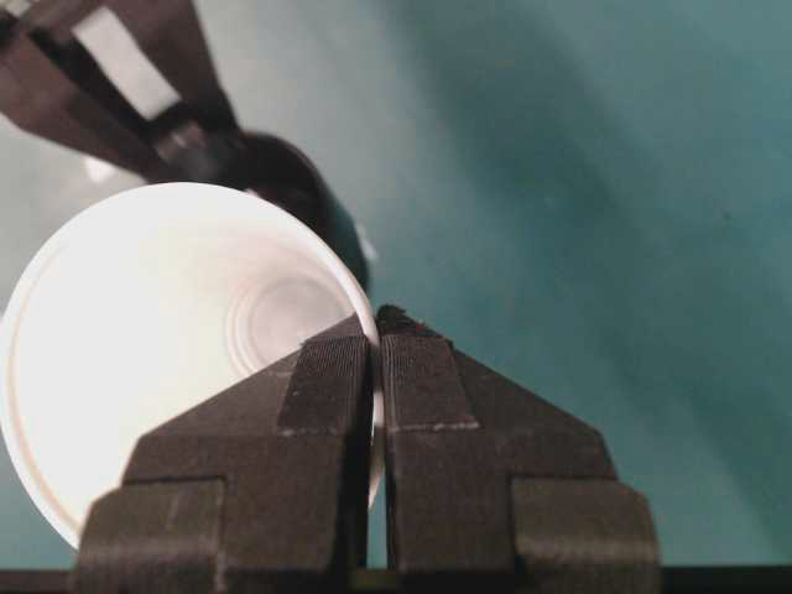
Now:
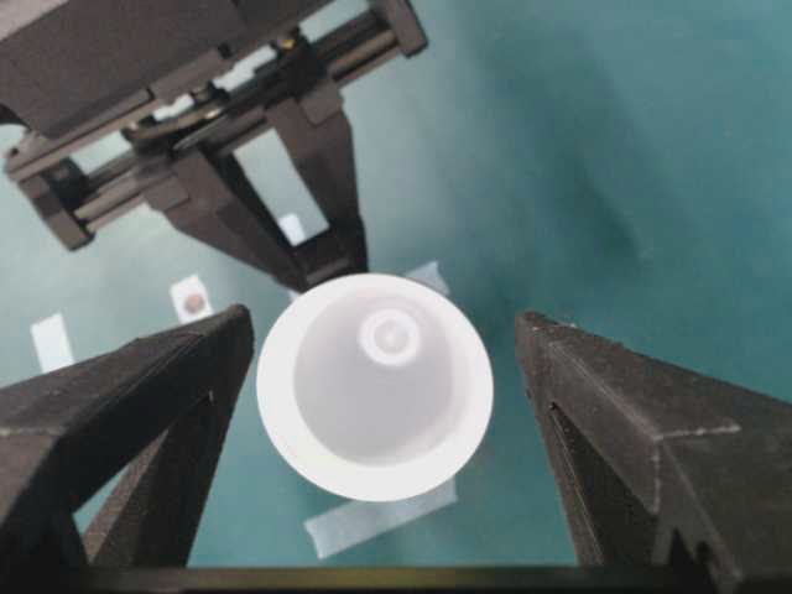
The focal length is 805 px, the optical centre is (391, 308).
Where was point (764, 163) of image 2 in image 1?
[655, 103]
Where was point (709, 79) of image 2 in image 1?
[601, 28]
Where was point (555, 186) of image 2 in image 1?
[464, 140]
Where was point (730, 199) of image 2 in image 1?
[626, 139]
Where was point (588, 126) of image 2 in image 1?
[492, 82]
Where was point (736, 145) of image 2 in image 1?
[629, 87]
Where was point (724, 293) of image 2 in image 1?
[625, 227]
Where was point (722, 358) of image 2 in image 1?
[626, 287]
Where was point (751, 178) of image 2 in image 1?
[644, 117]
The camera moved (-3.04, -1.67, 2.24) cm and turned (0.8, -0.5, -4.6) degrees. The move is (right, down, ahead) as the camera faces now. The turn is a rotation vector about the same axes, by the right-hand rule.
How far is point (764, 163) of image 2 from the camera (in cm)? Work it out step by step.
Match in image 1: (655, 103)
Lens distortion: small
Without the rotation = (655, 103) rotated by (-0.8, 0.5, 4.6) degrees = (677, 136)
Parallax in x = 677 - 764 = -87 px
Pixels from centre = 677 - 391 = 286 px
Depth = (focal length * move right - pixels from centre * move ahead) / parallax = (805 * (-3.04) - 286 * 2.24) / (-87) = (-2447.2 - 640.64) / (-87) = -3087.84 / (-87) = 35.5 cm
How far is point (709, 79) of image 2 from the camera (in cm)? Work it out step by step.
Match in image 1: (601, 28)
Lens distortion: small
Without the rotation = (601, 28) rotated by (-0.8, 0.5, 4.6) degrees = (629, 58)
Parallax in x = 629 - 709 = -80 px
Pixels from centre = 629 - 391 = 238 px
Depth = (focal length * move right - pixels from centre * move ahead) / parallax = (805 * (-3.04) - 238 * 2.24) / (-80) = (-2447.2 - 533.12) / (-80) = -2980.32 / (-80) = 37.3 cm
